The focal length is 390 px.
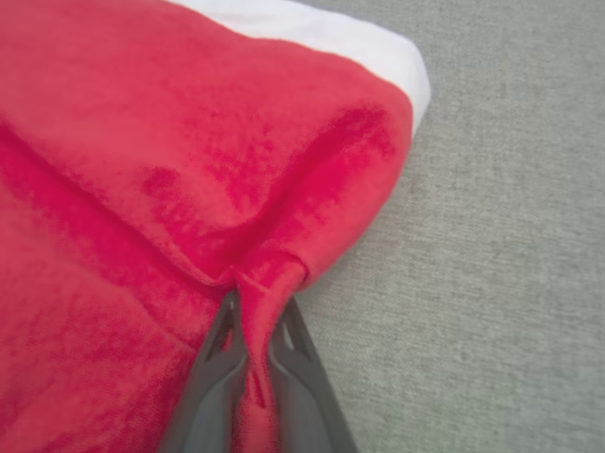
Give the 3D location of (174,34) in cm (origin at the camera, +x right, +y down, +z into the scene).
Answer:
(-4.4, -6.6, 13.4)

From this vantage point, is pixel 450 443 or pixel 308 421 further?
pixel 450 443

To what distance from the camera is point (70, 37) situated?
5.12 inches

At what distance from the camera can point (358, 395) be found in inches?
4.04

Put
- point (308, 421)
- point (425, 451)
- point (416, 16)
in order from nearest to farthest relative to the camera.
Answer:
1. point (308, 421)
2. point (425, 451)
3. point (416, 16)

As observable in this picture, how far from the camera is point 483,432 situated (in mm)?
101

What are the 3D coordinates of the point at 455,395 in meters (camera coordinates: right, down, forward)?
(0.040, 0.045, 0.105)

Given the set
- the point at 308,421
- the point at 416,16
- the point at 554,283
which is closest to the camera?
the point at 308,421

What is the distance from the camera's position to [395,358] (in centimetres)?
10.8

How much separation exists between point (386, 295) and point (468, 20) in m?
0.137

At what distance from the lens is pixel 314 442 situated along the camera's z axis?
0.059 metres

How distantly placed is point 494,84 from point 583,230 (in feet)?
0.212

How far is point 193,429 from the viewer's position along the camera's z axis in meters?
0.058

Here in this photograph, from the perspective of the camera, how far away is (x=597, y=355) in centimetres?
11.3

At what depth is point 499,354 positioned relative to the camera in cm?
11.0

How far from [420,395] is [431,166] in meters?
0.074

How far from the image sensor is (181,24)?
0.447ft

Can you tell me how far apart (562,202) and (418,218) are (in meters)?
0.048

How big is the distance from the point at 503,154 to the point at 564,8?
10.5cm

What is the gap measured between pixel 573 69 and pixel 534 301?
0.107 m

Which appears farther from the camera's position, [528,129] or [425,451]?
[528,129]

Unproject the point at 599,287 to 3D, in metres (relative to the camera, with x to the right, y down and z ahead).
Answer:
(0.086, 0.018, 0.122)

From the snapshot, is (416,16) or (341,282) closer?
(341,282)
